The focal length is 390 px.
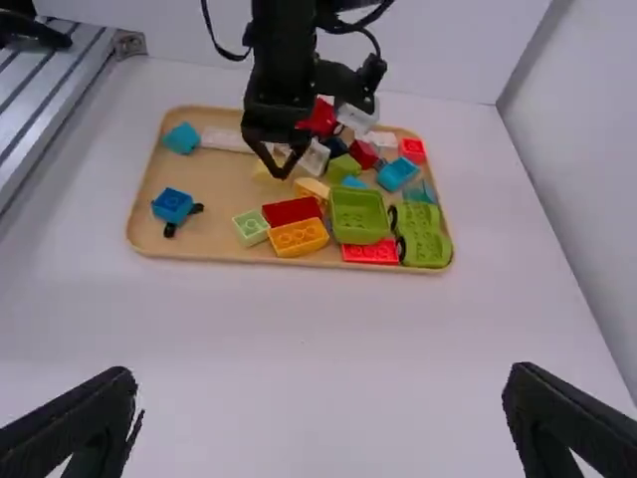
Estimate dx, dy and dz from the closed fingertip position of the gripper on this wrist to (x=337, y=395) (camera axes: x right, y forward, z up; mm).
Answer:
(16, 264, -105)

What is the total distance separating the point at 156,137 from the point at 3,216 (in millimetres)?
194

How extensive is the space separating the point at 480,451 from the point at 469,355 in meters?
0.092

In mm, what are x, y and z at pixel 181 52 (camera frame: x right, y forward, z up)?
(-231, 648, 320)

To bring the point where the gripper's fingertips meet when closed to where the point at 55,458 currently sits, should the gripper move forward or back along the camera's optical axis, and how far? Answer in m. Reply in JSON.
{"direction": "back", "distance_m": 0.027}

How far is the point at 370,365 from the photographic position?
381 mm

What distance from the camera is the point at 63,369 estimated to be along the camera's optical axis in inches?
13.23

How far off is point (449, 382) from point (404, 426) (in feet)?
0.218

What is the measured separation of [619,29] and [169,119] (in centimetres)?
61.3

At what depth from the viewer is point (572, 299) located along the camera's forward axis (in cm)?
47.4

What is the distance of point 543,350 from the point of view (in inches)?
16.69

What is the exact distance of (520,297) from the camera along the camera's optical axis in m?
0.463

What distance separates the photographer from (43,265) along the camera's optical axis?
1.287ft

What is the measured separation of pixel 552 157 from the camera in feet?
1.956

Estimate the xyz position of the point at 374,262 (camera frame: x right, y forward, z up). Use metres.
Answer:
(0.062, 0.442, -0.021)

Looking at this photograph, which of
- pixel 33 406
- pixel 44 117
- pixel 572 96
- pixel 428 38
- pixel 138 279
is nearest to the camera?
pixel 33 406

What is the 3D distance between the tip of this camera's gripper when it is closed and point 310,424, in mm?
275

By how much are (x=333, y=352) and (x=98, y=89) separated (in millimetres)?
515

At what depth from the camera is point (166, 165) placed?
1.636ft

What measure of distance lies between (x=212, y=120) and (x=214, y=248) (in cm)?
23.1

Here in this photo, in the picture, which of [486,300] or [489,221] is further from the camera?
[489,221]

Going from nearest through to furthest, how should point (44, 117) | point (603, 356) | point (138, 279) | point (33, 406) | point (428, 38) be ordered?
point (33, 406), point (138, 279), point (603, 356), point (44, 117), point (428, 38)

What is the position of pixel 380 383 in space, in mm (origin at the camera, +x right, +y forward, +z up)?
(58, 372, -134)

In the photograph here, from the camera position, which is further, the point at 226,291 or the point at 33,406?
the point at 226,291

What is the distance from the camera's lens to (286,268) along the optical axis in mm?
435

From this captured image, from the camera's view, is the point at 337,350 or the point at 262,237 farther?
the point at 262,237

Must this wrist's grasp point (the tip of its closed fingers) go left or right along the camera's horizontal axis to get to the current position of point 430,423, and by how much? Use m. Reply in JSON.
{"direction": "right", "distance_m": 0.101}
